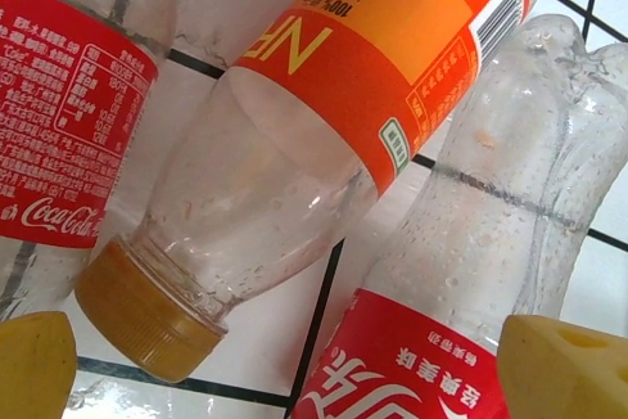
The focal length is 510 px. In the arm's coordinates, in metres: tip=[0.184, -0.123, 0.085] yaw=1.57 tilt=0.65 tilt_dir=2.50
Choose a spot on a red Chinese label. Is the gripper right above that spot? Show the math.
Red Chinese label: pixel (8, 95)
Going straight down, the gripper lands at: (222, 295)
Offset right in the image ≈ -0.048 m
Offset up in the image ≈ 0.045 m
Image right, in the arm's axes = (cos(yaw), sin(yaw)) = (cos(1.57), sin(1.57)) = (0.001, 1.000)
Image up, in the arm's axes = (-sin(yaw), cos(yaw)) = (-1.000, 0.001)
Move = offset right · image right + offset up · image up = -0.048 · (0.001, 1.000) + 0.045 · (-1.000, 0.001) = (-0.045, -0.048) m
New position = tip + move = (0.184, -0.123) + (-0.045, -0.048) = (0.139, -0.171) m
Length of the move = √((-0.045)² + (-0.048)²) = 0.066 m
Lined up (within 0.02 m)? 0.066 ≥ 0.02, so no
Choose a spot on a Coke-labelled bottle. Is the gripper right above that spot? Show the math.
Coke-labelled bottle: pixel (402, 387)
Going straight down, the gripper lands at: (222, 295)
Offset right in the image ≈ 0.047 m
Offset up in the image ≈ -0.026 m
Image right, in the arm's axes = (cos(yaw), sin(yaw)) = (cos(1.57), sin(1.57)) = (0.001, 1.000)
Image up, in the arm's axes = (-sin(yaw), cos(yaw)) = (-1.000, 0.001)
Move = offset right · image right + offset up · image up = 0.047 · (0.001, 1.000) + (-0.026) · (-1.000, 0.001) = (0.026, 0.047) m
New position = tip + move = (0.184, -0.123) + (0.026, 0.047) = (0.210, -0.076) m
Length of the move = √(0.026² + 0.047²) = 0.054 m
Lined up (within 0.02 m)? 0.054 ≥ 0.02, so no
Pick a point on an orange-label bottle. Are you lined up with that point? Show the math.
Orange-label bottle: pixel (385, 41)
Going straight down, the gripper lands at: (222, 295)
Offset right in the image ≈ 0.036 m
Offset up in the image ≈ 0.064 m
Image right, in the arm's axes = (cos(yaw), sin(yaw)) = (cos(1.57), sin(1.57)) = (0.001, 1.000)
Image up, in the arm's axes = (-sin(yaw), cos(yaw)) = (-1.000, 0.001)
Move = offset right · image right + offset up · image up = 0.036 · (0.001, 1.000) + 0.064 · (-1.000, 0.001) = (-0.064, 0.036) m
New position = tip + move = (0.184, -0.123) + (-0.064, 0.036) = (0.120, -0.087) m
Length of the move = √((-0.064)² + 0.036²) = 0.073 m
Lined up (within 0.02 m)? 0.073 ≥ 0.02, so no
